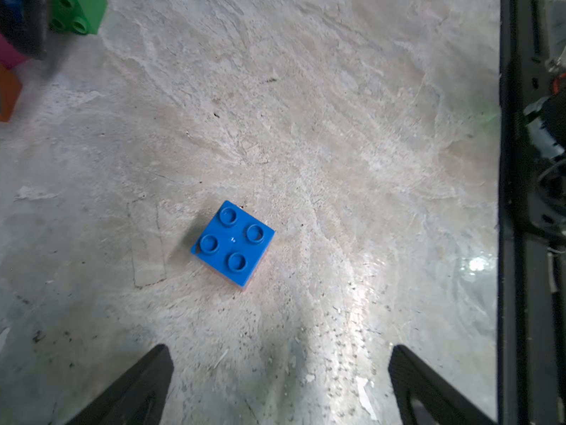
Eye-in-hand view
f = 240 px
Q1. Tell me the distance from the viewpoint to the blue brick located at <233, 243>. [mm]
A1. 123 millimetres

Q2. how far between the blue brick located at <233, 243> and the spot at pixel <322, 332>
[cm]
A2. 7.8 centimetres

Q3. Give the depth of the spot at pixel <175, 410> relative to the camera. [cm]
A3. 12.3 centimetres

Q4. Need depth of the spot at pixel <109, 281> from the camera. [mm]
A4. 141 millimetres

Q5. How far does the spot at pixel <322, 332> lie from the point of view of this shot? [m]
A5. 0.147 metres

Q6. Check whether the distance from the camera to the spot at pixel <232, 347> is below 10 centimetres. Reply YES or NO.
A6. NO

